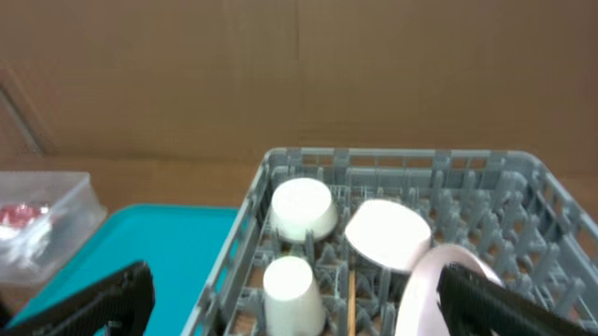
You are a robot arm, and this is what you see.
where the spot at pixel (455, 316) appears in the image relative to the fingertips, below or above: Below.
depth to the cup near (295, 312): 0.337 meters.
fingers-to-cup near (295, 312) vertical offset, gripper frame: Down 0.217 meters.
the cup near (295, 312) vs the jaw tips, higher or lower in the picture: Lower.
